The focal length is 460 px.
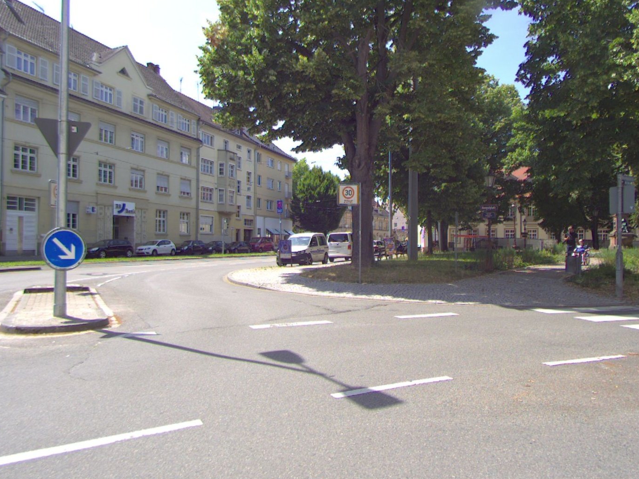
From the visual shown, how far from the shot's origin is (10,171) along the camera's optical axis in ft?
102

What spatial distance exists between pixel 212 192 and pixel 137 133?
13.2 metres

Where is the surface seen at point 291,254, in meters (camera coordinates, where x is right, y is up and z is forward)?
(-1.51, -0.76, 24.11)

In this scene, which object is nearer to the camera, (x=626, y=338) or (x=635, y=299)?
(x=626, y=338)

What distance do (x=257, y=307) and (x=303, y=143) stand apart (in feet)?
37.3

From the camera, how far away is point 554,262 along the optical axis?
2113cm

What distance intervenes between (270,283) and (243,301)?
3.54 metres

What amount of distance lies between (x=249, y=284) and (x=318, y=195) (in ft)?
173

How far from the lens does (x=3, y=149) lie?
101 feet

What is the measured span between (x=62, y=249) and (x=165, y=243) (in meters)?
34.1

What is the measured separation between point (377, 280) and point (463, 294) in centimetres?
261

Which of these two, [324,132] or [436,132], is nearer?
[436,132]

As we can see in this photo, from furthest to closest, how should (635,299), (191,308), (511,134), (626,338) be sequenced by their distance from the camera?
(511,134), (635,299), (191,308), (626,338)

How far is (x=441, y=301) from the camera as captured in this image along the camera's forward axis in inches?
420

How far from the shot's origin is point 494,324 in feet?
26.8

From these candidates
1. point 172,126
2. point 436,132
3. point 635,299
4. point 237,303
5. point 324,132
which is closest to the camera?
point 237,303

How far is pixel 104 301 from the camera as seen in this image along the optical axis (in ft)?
30.1

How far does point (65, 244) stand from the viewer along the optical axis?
7295 mm

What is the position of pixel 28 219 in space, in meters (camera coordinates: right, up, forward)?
(-21.28, 1.40, 32.84)

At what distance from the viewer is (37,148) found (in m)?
33.1

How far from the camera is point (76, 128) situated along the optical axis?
120 feet

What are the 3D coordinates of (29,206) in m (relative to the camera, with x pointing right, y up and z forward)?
(-21.26, 2.35, 32.84)

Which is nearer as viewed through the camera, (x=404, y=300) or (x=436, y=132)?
(x=404, y=300)
